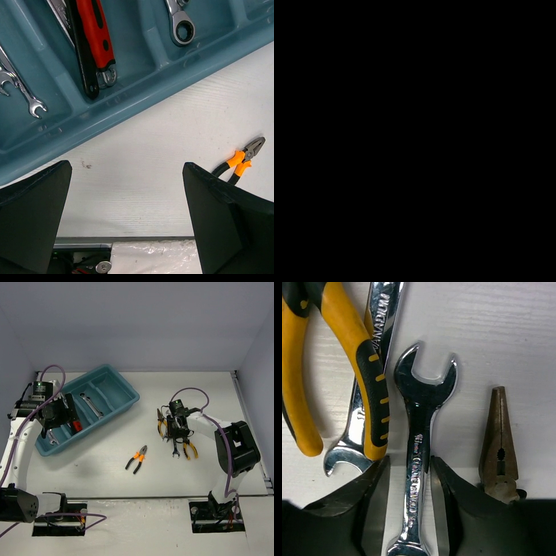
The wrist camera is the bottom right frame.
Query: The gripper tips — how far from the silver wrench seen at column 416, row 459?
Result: 10 mm
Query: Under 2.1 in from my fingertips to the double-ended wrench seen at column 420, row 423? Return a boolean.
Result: true
